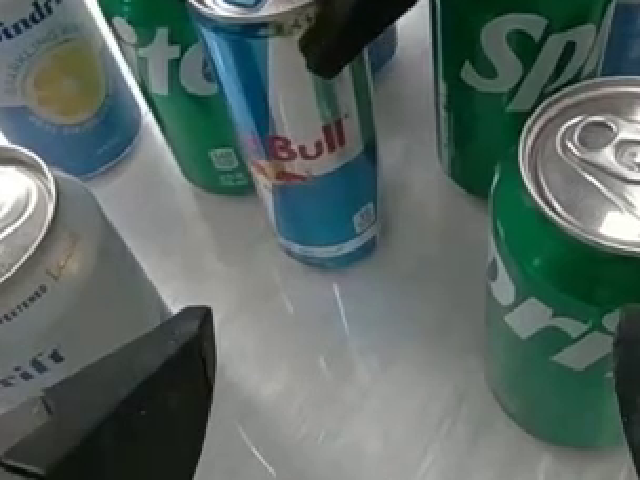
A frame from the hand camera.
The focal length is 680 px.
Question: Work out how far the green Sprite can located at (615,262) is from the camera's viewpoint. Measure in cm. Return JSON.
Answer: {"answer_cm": 14.9}

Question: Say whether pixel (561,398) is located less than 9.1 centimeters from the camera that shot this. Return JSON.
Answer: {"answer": false}

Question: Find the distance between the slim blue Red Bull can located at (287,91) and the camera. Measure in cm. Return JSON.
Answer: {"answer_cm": 22.1}

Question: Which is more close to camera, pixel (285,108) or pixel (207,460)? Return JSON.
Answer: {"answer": "pixel (285,108)"}

